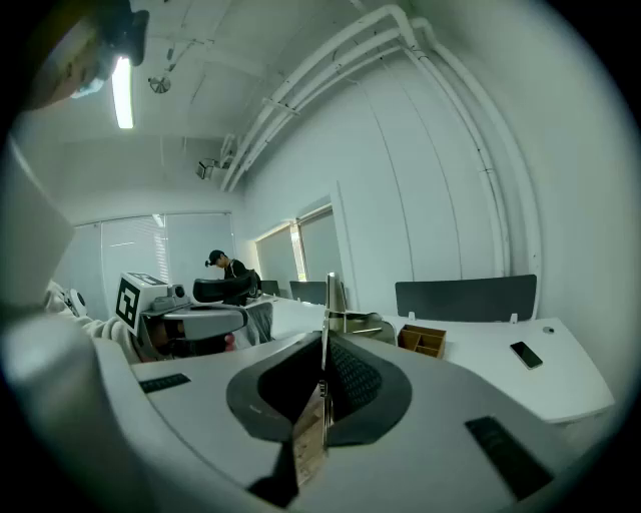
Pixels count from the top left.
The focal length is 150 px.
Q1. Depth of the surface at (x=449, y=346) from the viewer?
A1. 0.514 m

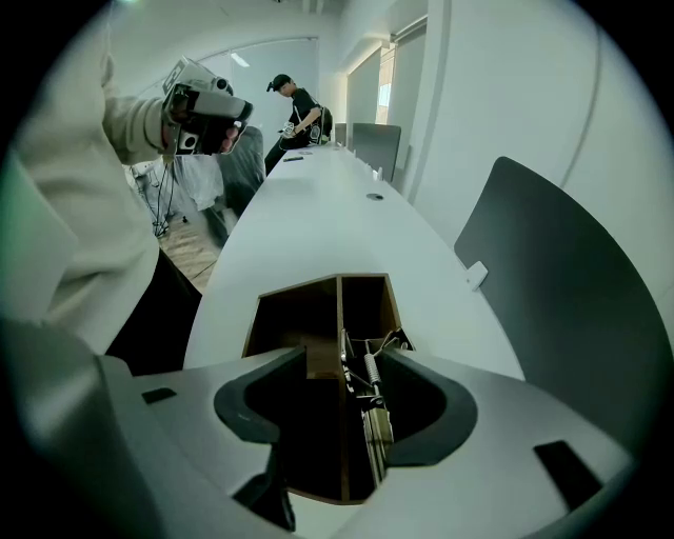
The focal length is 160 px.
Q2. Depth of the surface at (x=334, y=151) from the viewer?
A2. 1.320 m

